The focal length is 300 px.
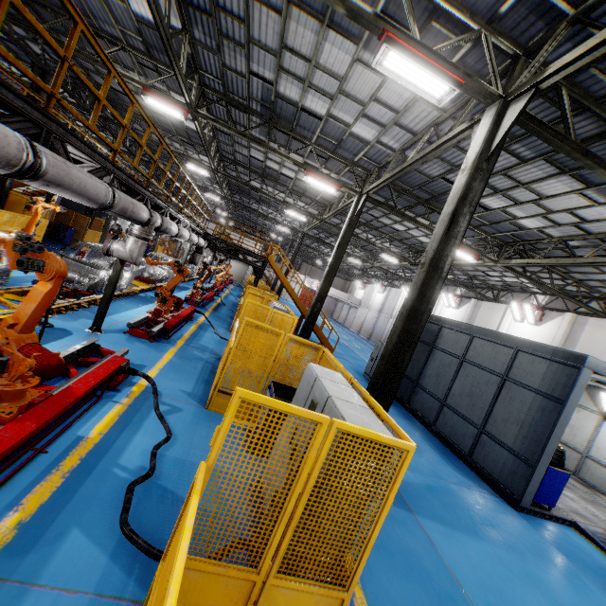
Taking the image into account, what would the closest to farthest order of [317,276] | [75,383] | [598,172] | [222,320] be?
1. [75,383]
2. [598,172]
3. [222,320]
4. [317,276]

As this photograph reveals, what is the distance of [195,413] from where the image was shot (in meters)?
6.45

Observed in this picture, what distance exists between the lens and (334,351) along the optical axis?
21578 mm

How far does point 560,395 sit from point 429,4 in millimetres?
9584

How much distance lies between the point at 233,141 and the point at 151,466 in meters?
16.1

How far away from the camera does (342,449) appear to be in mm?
3178

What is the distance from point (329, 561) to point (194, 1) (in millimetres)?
12033

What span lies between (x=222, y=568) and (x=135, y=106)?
7.70 m

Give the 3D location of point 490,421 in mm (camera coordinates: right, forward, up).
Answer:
(6058, 9766, -3830)

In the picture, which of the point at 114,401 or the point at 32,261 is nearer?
the point at 32,261

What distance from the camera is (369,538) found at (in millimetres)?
3209

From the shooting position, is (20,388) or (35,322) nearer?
(20,388)

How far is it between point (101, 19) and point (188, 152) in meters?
11.6

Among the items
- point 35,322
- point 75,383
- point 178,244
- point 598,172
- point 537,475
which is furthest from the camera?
point 178,244

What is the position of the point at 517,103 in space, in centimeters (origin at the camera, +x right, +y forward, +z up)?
(387, 546, 359)

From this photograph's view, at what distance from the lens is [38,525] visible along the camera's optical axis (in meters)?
3.16

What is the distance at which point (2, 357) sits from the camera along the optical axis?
3.81 metres

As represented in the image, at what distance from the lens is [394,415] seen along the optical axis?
12.2 m

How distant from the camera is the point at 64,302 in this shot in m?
8.98

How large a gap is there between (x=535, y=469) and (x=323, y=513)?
805 cm

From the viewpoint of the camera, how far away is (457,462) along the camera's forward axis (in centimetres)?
987

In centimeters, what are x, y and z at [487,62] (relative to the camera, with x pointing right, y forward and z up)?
(388, 638, 506)

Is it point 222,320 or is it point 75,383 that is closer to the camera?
point 75,383
